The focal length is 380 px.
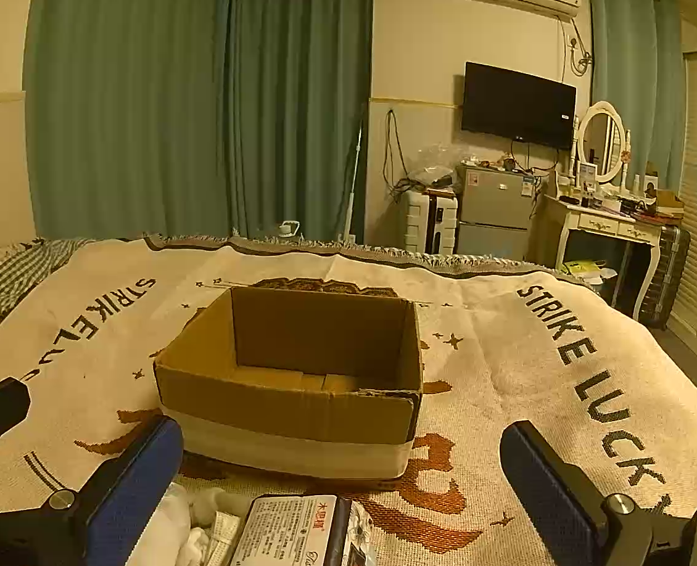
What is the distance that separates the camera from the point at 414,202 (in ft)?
6.07

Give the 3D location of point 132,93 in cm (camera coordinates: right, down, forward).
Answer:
(-88.9, -80.8, 125.4)

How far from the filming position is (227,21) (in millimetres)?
1885

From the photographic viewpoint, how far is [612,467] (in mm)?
235

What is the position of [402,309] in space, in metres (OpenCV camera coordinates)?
(0.061, 0.030, 0.424)

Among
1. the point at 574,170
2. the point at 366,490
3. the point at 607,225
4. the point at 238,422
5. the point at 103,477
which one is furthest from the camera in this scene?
the point at 574,170

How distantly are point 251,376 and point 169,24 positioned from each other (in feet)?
5.95

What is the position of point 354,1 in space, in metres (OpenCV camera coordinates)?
(0.047, -1.739, 1.869)

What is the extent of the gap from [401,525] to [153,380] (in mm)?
338

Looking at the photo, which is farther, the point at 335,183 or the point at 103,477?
the point at 335,183

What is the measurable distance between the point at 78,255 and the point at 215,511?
2.361 ft

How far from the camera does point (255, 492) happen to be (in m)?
0.28

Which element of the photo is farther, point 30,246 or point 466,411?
point 30,246

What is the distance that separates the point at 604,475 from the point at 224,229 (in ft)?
7.95

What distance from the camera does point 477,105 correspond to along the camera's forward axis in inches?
76.87

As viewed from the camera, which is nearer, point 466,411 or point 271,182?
point 466,411

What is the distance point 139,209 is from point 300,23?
59.45 inches

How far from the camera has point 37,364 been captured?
371 mm

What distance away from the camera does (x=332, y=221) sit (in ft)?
7.88

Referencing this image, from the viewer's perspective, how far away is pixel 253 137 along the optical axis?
2.22 meters

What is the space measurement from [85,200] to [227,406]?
4.117 feet

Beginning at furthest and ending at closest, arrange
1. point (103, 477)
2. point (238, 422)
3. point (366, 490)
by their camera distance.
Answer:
point (366, 490), point (238, 422), point (103, 477)

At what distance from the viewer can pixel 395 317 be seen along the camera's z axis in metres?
0.43
